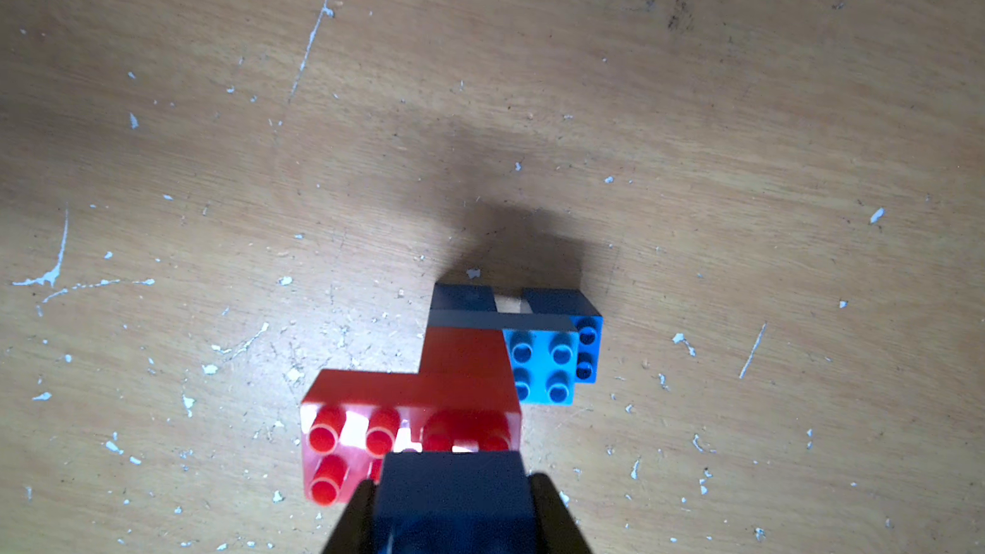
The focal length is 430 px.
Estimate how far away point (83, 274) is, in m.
0.236
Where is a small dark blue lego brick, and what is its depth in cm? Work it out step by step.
Position in the image: (455, 529)
Opposite edges: (375, 546), (535, 546)
Size in the image = 535 - 375 = 160 px
Physical size ≈ 2.7 cm
Distance from the camera = focal length × physical size / size in the image = 430 × 2.7 / 160 = 7.3 cm
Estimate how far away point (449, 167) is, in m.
0.217
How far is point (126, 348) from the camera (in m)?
0.244
